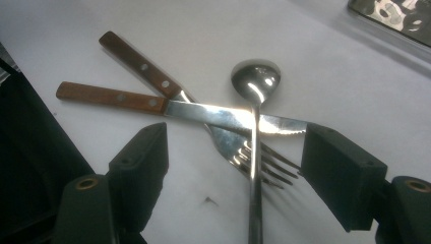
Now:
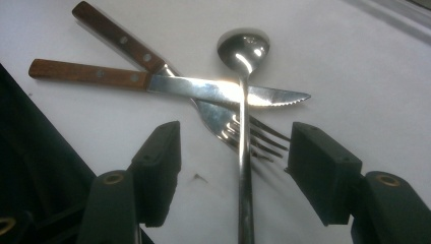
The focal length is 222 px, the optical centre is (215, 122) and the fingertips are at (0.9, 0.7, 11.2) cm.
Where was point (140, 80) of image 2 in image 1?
[158, 105]
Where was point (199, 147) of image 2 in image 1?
[211, 171]
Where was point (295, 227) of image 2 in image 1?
out of view
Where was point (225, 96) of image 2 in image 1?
[237, 122]
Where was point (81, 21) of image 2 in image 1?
[107, 49]
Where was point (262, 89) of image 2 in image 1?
[273, 118]
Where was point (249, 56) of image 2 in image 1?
[261, 86]
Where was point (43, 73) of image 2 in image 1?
[68, 95]
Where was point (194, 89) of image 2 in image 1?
[208, 115]
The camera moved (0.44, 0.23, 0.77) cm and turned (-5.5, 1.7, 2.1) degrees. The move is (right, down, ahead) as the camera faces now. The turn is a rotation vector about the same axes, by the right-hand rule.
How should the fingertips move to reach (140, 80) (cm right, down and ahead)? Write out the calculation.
In image 1: (158, 105)
Lens distortion: small
Without the rotation = (158, 105) rotated by (5.5, -1.7, -2.1) degrees = (149, 85)
Disparity in x = 149 - 140 = 9 px, too small to triangulate
Depth by eye ≈ 15.2 cm
Right of the camera = (x - centre x) * depth / focal length = (140 - 215) * 15.2 / 222 = -5.1 cm
Down from the camera = (y - centre y) * depth / focal length = (80 - 122) * 15.2 / 222 = -2.9 cm
From the fingertips = (right, down, depth) - fingertips = (-5.1, -2.9, 15.2) - (0.9, 0.7, 11.2) = (-6.0, -3.6, 4.0) cm
Would the fingertips close on that exact spot? no
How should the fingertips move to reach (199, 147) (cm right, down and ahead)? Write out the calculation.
In image 1: (211, 171)
Lens distortion: small
Without the rotation = (211, 171) rotated by (5.5, -1.7, -2.1) degrees = (206, 149)
Disparity in x = 206 - 199 = 7 px, too small to triangulate
Depth by eye ≈ 14.5 cm
Right of the camera = (x - centre x) * depth / focal length = (199 - 215) * 14.5 / 222 = -1.0 cm
Down from the camera = (y - centre y) * depth / focal length = (147 - 122) * 14.5 / 222 = 1.6 cm
From the fingertips = (right, down, depth) - fingertips = (-1.0, 1.6, 14.5) - (0.9, 0.7, 11.2) = (-1.9, 0.9, 3.3) cm
Would the fingertips close on that exact spot? no
